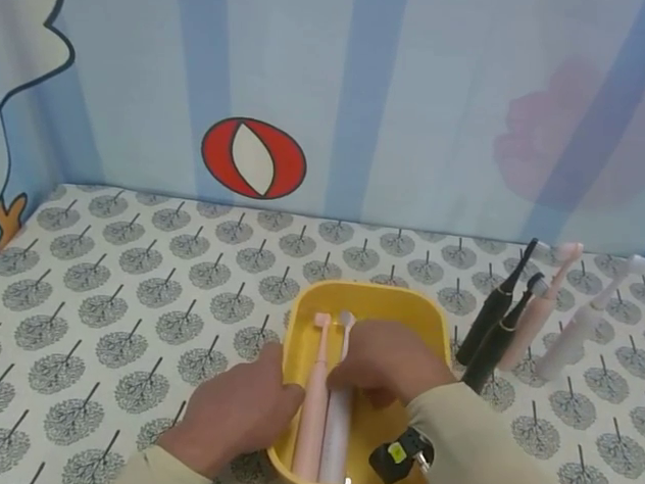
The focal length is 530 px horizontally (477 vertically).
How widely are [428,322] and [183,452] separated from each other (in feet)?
0.961

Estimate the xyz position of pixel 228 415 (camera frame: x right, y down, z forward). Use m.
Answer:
(-0.071, 0.145, 0.405)

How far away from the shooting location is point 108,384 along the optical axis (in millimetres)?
531

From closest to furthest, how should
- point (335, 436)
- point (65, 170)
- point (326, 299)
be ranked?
point (335, 436) < point (326, 299) < point (65, 170)

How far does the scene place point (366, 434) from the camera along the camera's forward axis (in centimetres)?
50.6

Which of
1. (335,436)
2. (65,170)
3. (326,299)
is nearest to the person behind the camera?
(335,436)

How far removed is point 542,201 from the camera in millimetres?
710

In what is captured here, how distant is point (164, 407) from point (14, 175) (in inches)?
14.73

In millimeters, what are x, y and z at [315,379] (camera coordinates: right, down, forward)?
(-7, 152, 532)

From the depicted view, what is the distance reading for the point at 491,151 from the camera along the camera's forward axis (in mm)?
665

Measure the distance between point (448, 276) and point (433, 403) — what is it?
332mm

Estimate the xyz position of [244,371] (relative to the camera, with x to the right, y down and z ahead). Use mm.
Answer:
(-67, 125, 465)

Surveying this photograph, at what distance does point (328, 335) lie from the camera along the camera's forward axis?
1.912 feet

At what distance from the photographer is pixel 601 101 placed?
0.600 metres

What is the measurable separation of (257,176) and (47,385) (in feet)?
1.203

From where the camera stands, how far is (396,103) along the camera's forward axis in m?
0.626

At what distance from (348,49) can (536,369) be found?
0.450 meters

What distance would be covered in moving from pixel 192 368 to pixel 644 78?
606mm

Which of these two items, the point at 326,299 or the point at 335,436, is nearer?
the point at 335,436

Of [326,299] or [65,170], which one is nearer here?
[326,299]

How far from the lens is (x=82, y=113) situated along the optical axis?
27.29 inches

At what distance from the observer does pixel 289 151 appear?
692 millimetres
